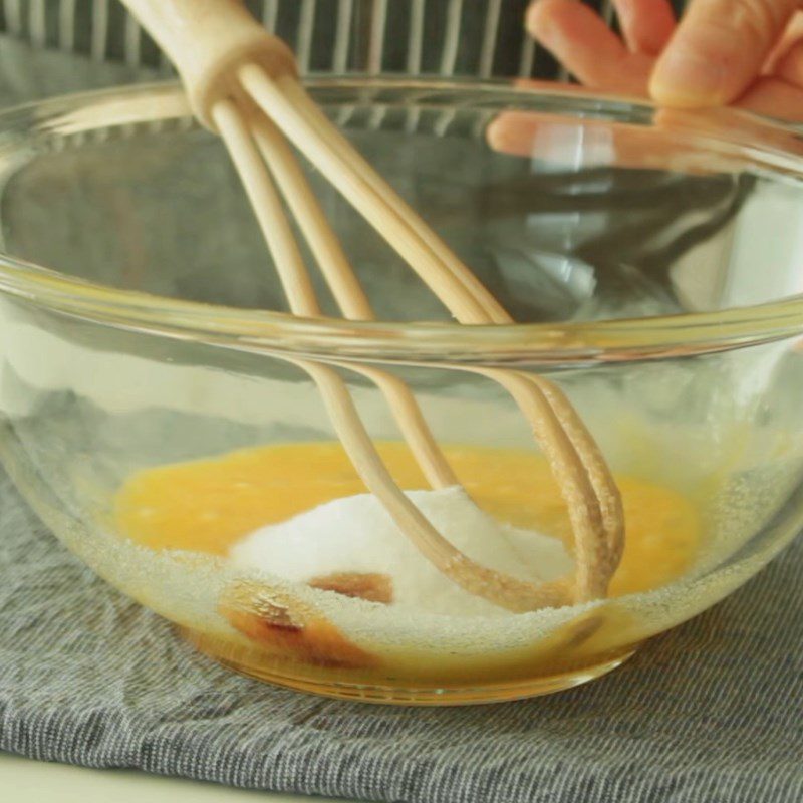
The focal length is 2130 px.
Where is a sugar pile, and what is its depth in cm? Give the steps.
Pixel: (395, 553)
Endpoints: (236, 544), (570, 559)
Size in pixels = √((570 − 236)² + (559 − 544)²) = 334 px
True size ≈ 8.2 cm
Distance from the camera = focal length × true size / size in pixels = 2130 × 8.2 / 334 = 52.3 cm
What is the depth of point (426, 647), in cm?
50.7
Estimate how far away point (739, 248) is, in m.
0.67
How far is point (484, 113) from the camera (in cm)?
71.8
